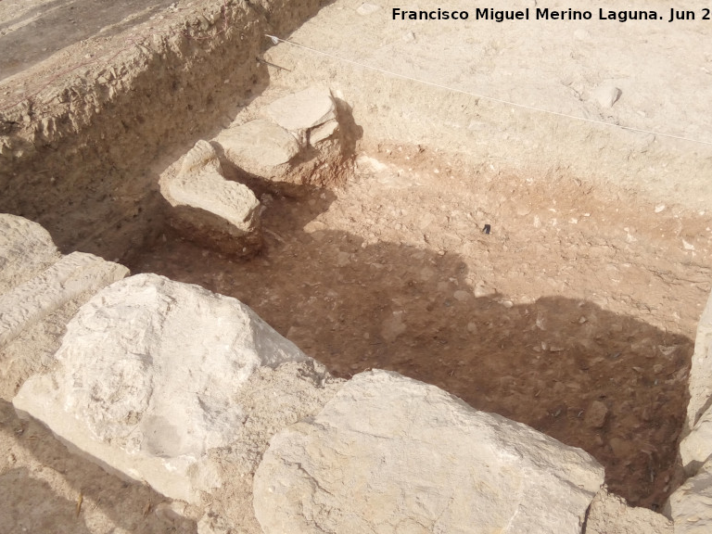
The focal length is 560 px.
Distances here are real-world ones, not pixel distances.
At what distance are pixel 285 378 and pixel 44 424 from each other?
1.08 m

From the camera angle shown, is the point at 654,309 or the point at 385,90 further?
the point at 385,90

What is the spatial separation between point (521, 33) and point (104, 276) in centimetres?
428

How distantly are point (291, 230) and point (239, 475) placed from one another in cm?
297

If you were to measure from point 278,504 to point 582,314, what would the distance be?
9.05ft

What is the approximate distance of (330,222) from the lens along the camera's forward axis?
195 inches

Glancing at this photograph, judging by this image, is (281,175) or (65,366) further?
(281,175)

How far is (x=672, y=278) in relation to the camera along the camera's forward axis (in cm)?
406

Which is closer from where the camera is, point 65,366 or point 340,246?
point 65,366

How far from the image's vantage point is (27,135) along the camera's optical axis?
12.8ft

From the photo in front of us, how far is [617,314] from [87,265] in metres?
3.40

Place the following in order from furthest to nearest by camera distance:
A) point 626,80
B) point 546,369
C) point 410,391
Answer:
point 626,80 → point 546,369 → point 410,391

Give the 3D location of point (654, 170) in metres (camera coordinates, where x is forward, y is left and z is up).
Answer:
(4.24, -2.28, 0.74)

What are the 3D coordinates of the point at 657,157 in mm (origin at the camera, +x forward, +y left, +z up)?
(4194, -2280, 830)

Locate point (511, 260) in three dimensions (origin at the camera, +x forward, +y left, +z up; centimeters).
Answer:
(441, -123, 5)

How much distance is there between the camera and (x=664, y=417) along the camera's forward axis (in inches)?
130

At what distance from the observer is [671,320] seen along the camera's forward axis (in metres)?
3.80

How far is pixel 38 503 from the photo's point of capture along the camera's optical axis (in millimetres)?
2429

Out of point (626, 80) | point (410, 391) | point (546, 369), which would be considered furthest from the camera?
point (626, 80)

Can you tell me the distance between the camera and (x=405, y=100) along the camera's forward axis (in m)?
4.92

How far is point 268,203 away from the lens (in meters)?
5.01

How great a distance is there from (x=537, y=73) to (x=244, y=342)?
3643mm

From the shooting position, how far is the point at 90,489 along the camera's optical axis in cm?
243
